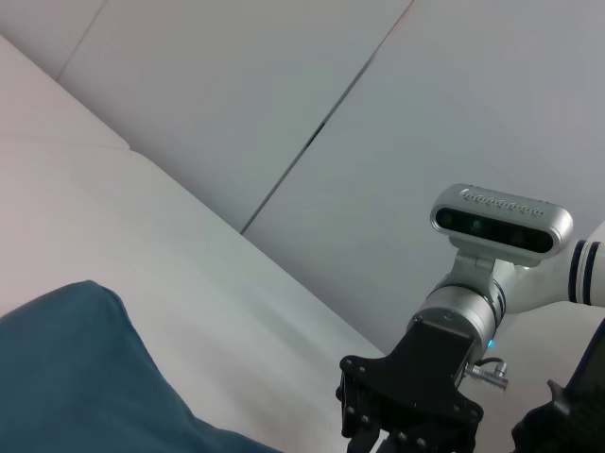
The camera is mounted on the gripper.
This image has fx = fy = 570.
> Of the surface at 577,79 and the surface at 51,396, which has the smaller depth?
surface at 51,396
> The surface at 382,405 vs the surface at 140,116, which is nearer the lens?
surface at 382,405
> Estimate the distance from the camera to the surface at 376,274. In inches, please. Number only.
33
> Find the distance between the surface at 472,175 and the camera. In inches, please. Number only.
31
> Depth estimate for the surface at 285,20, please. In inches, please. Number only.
33
